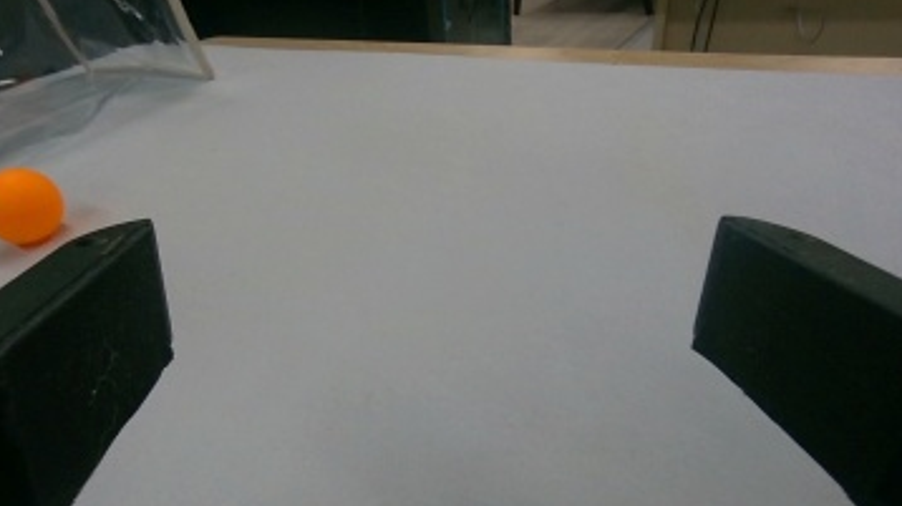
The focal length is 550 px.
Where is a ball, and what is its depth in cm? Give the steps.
Location: (18, 205)
Edges: (15, 167), (23, 247)
Span in the image = √((23 − 15)² + (247 − 167)²) = 80 px
Real span ≈ 4.3 cm
Depth = focal length × real span / span in the image = 550 × 4.3 / 80 = 29.6 cm
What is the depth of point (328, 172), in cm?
31.6
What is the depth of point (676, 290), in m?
0.20
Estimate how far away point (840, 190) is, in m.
0.24
